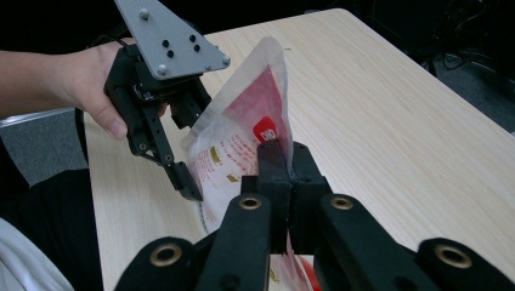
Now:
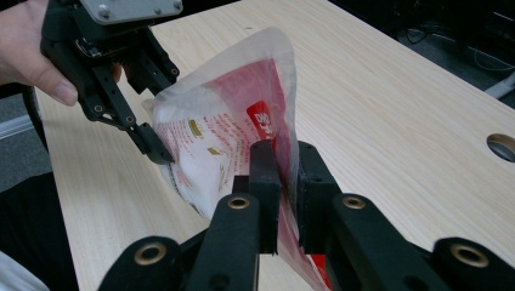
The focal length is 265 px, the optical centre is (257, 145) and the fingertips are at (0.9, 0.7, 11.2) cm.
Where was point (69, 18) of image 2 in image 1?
[132, 66]
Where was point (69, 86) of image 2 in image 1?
[121, 123]
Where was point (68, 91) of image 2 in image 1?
[120, 127]
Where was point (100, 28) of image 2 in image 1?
[157, 81]
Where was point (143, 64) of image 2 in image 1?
[188, 106]
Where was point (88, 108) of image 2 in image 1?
[134, 145]
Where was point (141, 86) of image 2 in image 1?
[183, 124]
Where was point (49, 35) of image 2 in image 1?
[113, 80]
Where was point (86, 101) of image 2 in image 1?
[134, 139]
